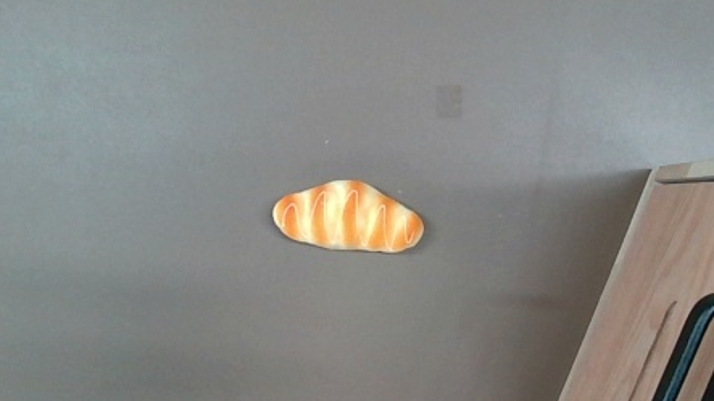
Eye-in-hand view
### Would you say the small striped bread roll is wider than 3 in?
No.

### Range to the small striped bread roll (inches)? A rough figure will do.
~22 in.

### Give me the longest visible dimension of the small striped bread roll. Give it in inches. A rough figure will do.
~5 in.

